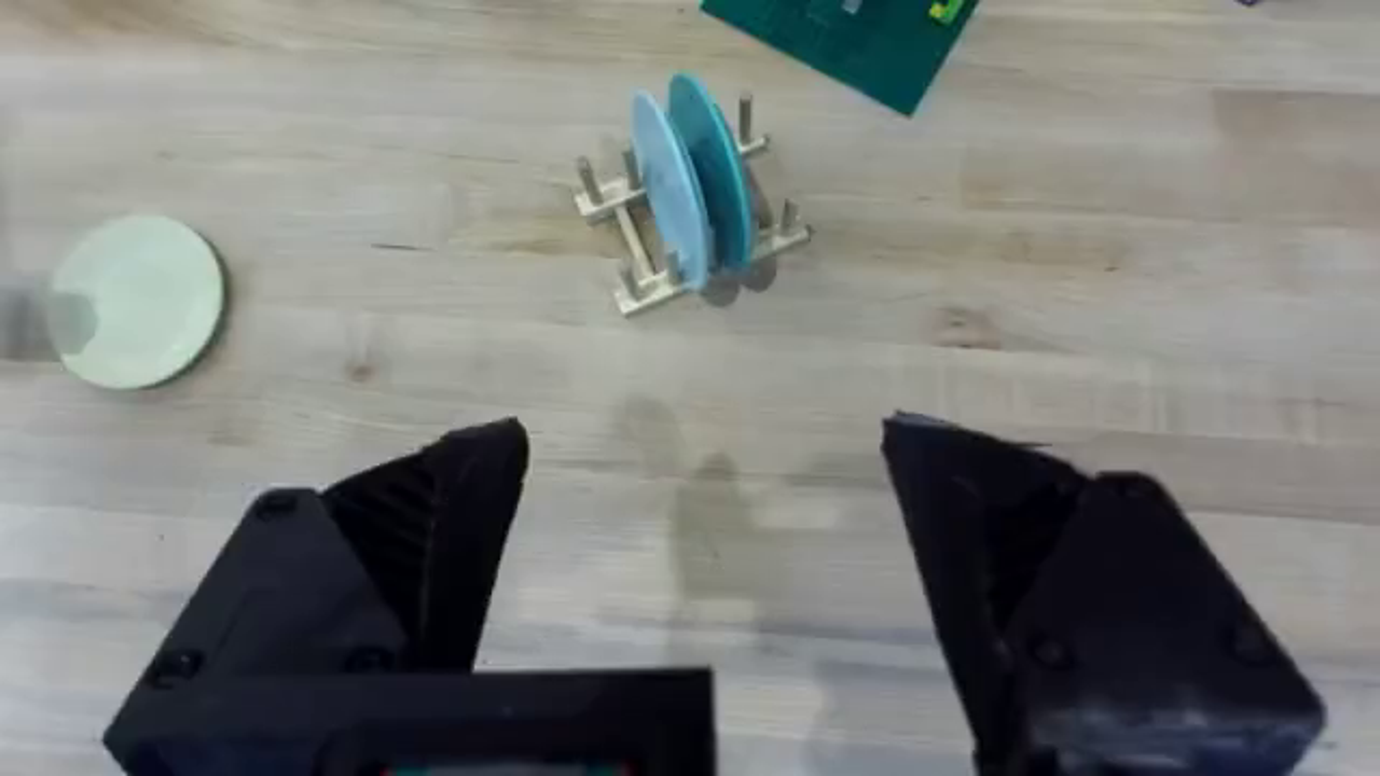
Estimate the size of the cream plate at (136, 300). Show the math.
Physical size: about 12.6 cm
Opposite edges: (42, 301), (227, 301)
Apparent size = 227 - 42 = 185 px
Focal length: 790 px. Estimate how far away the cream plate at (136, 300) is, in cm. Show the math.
Depth = focal length * physical size / apparent size = 790 * 12.6 / 185 = 53.8 cm
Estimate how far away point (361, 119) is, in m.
0.530
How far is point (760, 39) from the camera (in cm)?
52.7
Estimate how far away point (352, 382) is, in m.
0.500
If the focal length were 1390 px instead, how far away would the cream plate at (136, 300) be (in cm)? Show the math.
Depth = focal length * physical size / apparent size = 1390 * 12.6 / 185 = 94.7 cm
